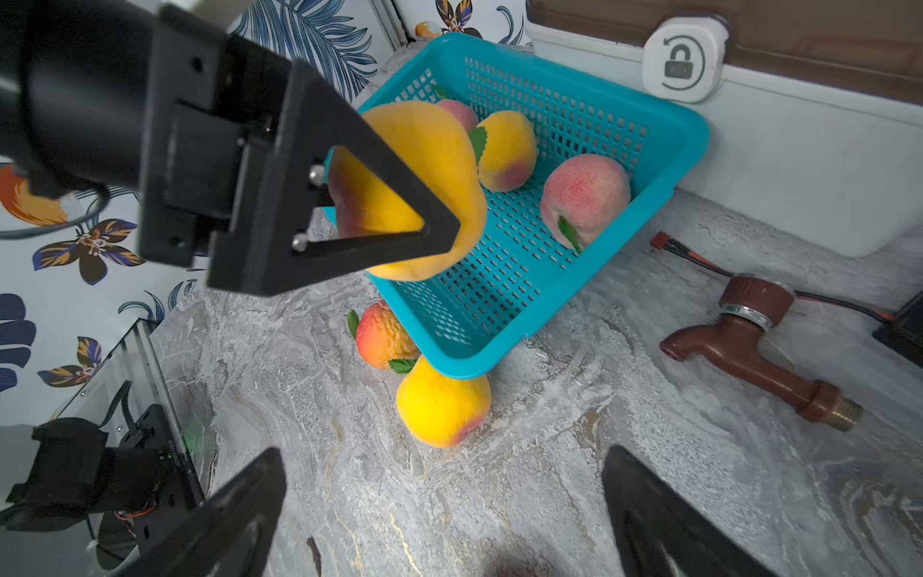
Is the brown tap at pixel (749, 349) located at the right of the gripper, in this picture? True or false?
true
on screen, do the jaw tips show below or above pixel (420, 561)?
above
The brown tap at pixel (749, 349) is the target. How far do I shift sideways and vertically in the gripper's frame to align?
22.0 cm right / 5.9 cm down
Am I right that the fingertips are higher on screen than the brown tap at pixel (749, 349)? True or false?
false
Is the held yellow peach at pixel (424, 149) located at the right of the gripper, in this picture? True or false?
false
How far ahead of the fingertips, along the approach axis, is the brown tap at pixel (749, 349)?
approx. 13.0 cm
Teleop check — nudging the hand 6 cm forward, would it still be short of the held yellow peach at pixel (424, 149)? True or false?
true
